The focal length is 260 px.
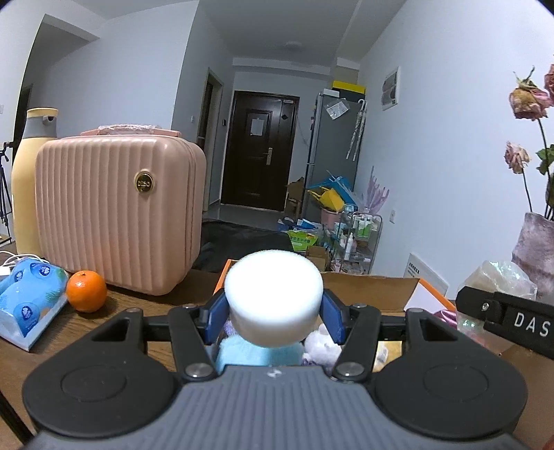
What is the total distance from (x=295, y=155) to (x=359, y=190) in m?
2.167

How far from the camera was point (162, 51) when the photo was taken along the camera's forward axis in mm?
2070

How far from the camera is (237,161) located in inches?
180.85

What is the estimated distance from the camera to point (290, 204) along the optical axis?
14.778 ft

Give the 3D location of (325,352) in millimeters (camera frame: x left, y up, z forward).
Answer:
(-52, -125, 242)

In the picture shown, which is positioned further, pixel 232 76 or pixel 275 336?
pixel 232 76

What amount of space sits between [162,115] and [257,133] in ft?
7.828

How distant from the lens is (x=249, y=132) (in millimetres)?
4438

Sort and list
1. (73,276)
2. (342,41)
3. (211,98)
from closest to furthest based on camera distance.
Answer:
(73,276)
(342,41)
(211,98)

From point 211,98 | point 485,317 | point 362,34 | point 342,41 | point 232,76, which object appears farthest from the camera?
point 232,76

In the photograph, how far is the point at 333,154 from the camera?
9.137 feet

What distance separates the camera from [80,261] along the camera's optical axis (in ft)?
1.094

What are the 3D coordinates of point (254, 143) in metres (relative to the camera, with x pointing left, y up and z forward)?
(0.380, 1.587, 4.487)

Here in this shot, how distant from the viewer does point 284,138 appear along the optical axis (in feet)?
14.598

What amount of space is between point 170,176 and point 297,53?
4.144 m

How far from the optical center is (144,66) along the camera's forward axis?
2.111 metres

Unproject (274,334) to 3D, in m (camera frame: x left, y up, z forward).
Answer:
(0.001, -0.054, 0.128)

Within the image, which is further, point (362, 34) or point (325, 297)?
point (362, 34)

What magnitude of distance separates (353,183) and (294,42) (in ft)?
7.434

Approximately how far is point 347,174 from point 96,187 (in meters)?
2.821

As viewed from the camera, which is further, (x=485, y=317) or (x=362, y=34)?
(x=362, y=34)

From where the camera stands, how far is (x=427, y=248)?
118.0 centimetres

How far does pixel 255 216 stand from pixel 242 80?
2514mm
